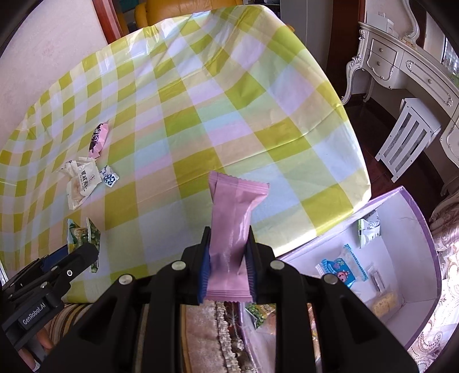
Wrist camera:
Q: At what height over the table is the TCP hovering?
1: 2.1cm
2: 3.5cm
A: 2
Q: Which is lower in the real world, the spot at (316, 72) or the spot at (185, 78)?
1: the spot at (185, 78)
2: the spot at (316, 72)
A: 1
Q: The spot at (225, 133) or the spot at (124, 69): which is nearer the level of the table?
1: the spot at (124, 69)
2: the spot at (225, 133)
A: 2
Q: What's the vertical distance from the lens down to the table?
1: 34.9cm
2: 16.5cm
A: 2
